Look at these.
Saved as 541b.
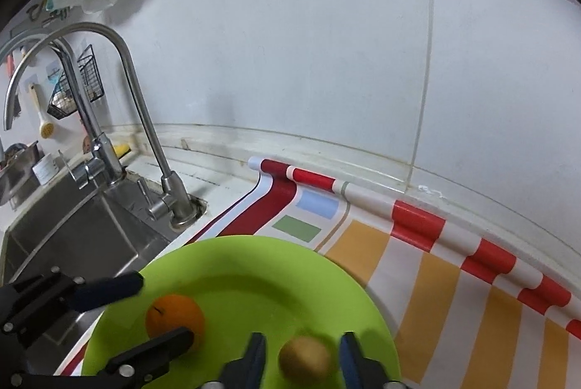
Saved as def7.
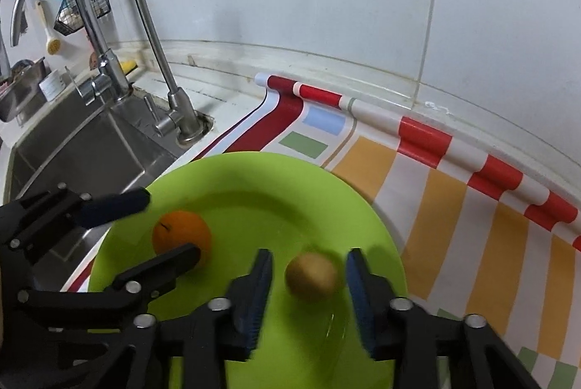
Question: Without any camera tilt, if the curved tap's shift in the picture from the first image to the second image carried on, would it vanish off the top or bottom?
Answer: top

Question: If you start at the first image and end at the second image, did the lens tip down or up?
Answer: down

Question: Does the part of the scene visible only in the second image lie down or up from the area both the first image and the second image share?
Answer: down

